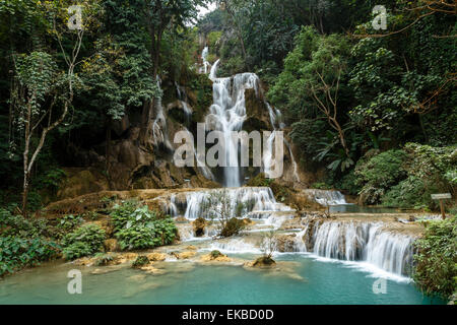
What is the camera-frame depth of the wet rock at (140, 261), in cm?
577.3
